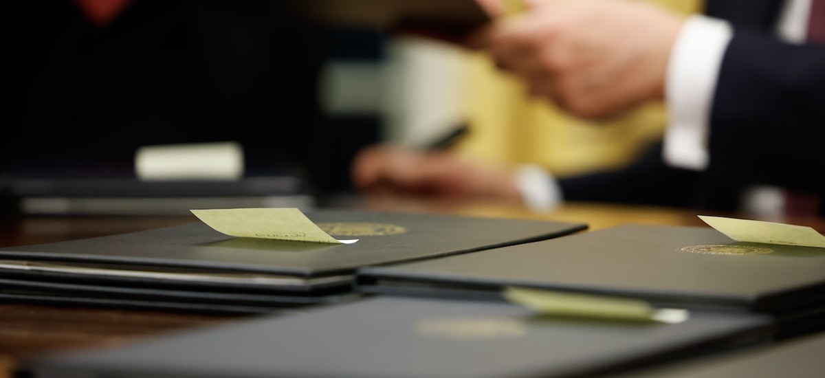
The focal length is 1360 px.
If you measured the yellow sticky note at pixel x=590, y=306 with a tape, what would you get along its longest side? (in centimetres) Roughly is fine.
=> around 8 cm
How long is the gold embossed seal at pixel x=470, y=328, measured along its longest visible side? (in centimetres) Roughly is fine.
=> around 4 cm
